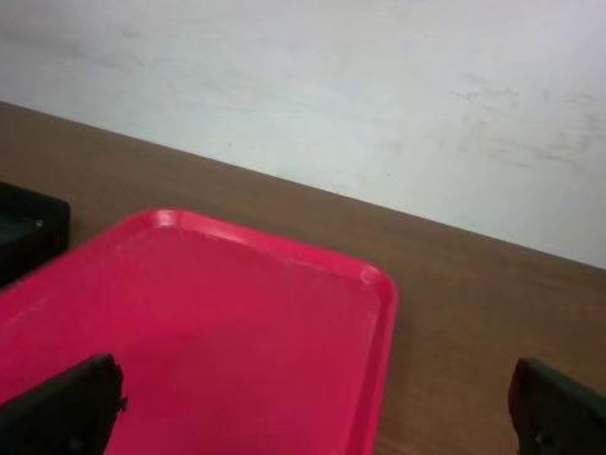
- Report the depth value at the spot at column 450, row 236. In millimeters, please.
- Depth: 578 millimeters.
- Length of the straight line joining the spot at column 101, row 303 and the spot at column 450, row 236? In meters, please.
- Looks like 0.45 meters.
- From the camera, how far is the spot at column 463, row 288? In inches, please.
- Roughly 18 inches from the viewpoint.
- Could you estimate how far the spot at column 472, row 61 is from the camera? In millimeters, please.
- Depth: 516 millimeters.
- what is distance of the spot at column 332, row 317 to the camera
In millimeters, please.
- Roughly 386 millimeters.
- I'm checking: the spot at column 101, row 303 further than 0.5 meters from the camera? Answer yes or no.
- No.
